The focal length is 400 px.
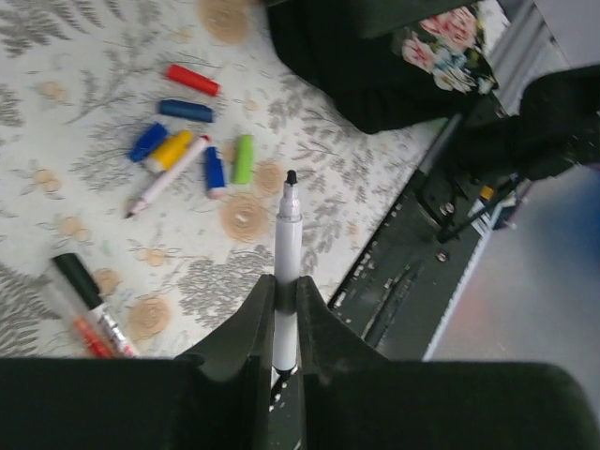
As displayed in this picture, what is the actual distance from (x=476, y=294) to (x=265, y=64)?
0.341 meters

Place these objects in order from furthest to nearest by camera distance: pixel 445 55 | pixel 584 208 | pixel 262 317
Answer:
1. pixel 584 208
2. pixel 445 55
3. pixel 262 317

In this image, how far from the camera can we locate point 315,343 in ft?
0.268

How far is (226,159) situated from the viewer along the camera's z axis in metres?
0.330

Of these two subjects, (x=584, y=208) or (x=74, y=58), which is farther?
(x=584, y=208)

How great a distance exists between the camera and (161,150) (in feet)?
0.956

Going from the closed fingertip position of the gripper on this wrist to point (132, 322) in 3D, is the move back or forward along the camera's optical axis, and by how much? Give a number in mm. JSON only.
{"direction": "forward", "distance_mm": 131}

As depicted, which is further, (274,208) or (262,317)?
(274,208)

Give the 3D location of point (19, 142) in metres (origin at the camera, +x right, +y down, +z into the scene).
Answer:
(-0.183, -0.054, 0.257)

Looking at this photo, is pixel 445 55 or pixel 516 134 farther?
pixel 445 55

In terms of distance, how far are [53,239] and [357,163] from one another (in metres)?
0.269

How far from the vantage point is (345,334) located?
89 mm

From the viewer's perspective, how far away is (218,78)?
0.334 m

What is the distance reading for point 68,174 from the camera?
27.0 centimetres

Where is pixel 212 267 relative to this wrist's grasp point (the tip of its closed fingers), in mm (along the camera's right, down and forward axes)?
(-63, 12, 165)

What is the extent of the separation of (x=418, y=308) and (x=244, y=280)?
194 millimetres

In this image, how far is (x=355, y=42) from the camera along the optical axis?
0.364 meters

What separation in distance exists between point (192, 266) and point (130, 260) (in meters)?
0.045

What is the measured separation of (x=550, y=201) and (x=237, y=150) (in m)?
0.468

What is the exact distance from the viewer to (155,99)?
305 mm

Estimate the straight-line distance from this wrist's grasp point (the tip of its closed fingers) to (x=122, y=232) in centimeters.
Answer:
18.1

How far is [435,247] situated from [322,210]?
14.7 centimetres

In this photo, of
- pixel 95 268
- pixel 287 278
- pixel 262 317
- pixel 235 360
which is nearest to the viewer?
pixel 235 360

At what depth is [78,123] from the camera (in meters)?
0.276

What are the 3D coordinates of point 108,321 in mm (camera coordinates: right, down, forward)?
(-128, 64, 264)

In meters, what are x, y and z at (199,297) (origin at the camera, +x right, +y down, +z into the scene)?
(-0.077, 0.055, 0.306)

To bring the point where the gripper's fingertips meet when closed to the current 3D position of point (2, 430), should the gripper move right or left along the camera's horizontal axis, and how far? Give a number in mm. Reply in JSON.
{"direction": "left", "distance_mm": 17}
